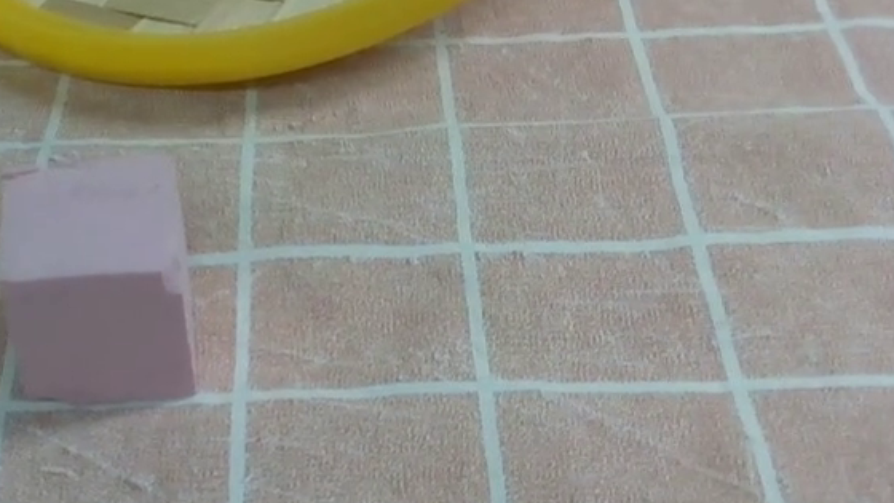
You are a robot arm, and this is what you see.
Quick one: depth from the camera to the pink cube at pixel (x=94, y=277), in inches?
Somewhere near 10.5 inches.
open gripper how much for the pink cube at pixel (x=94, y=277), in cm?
That'd be about 3.4 centimeters.
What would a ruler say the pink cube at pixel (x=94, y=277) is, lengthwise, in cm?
Probably 4.8 centimeters.
